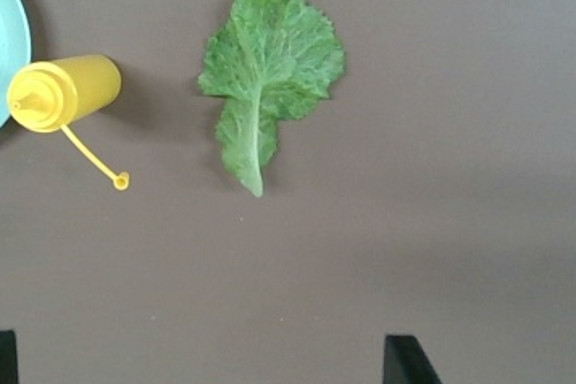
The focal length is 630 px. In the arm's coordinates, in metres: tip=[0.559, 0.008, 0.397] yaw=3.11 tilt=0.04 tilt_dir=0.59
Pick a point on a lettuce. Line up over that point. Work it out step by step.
Lettuce: pixel (270, 76)
Spot straight below the gripper: (243, 133)
Error right in the picture: about 0.023 m
Error up in the picture: about 0.047 m
Picture right, in the arm's axes = (cos(yaw), sin(yaw)) = (cos(3.11), sin(3.11)) = (-1.000, 0.032)
Picture up, in the arm's axes = (-sin(yaw), cos(yaw)) = (-0.032, -1.000)
Move = error right * picture right + error up * picture up = 0.023 * (-1.000, 0.032) + 0.047 * (-0.032, -1.000) = (-0.025, -0.046) m
New position = tip + move = (0.559, 0.008) + (-0.025, -0.046) = (0.534, -0.038) m
Length of the move = sqrt((-0.025)^2 + (-0.046)^2) = 0.052 m
Lined up already (within 0.02 m)? 0.052 >= 0.02, so no
